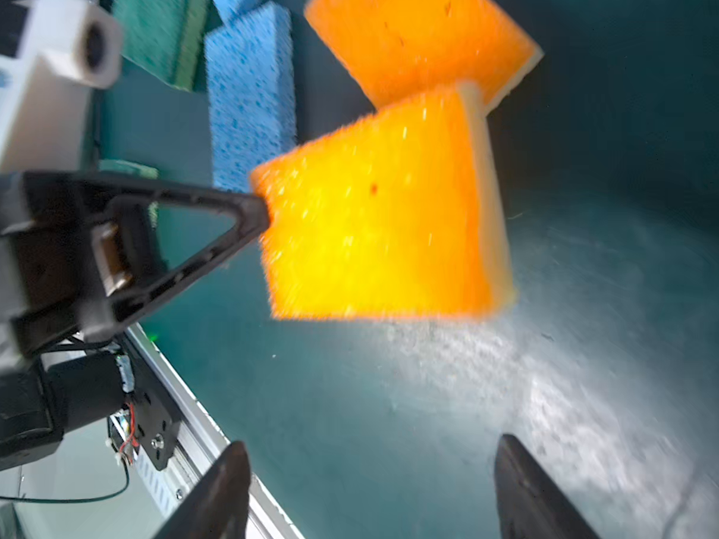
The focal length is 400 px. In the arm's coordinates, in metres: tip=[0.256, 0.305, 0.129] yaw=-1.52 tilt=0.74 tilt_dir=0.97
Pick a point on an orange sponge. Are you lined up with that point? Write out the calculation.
Orange sponge: at (386, 236)
Where the gripper would land if it went straight down: (512, 343)
Offset right in the image ≈ -0.028 m
Offset up in the image ≈ 0.049 m
Image right, in the arm's axes = (cos(yaw), sin(yaw)) = (cos(-1.52), sin(-1.52)) = (0.051, -0.999)
Image up, in the arm's axes = (-sin(yaw), cos(yaw)) = (0.999, 0.051)
Move = offset right × image right + offset up × image up = -0.028 × (0.051, -0.999) + 0.049 × (0.999, 0.051) = (0.048, 0.030) m
New position = tip + move = (0.256, 0.305) + (0.048, 0.030) = (0.304, 0.335) m
Length of the move = √(0.048² + 0.030²) = 0.057 m
Lined up (within 0.02 m)? 0.057 ≥ 0.02, so no
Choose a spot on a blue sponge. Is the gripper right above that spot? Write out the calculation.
Blue sponge: at (251, 45)
Where the gripper would land if it went straight down: (512, 343)
Offset right in the image ≈ -0.172 m
Offset up in the image ≈ 0.165 m
Image right, in the arm's axes = (cos(yaw), sin(yaw)) = (cos(-1.52), sin(-1.52)) = (0.051, -0.999)
Image up, in the arm's axes = (-sin(yaw), cos(yaw)) = (0.999, 0.051)
Move = offset right × image right + offset up × image up = -0.172 × (0.051, -0.999) + 0.165 × (0.999, 0.051) = (0.156, 0.180) m
New position = tip + move = (0.256, 0.305) + (0.156, 0.180) = (0.412, 0.485) m
Length of the move = √(0.156² + 0.180²) = 0.238 m
Lined up (within 0.02 m)? 0.238 ≥ 0.02, so no
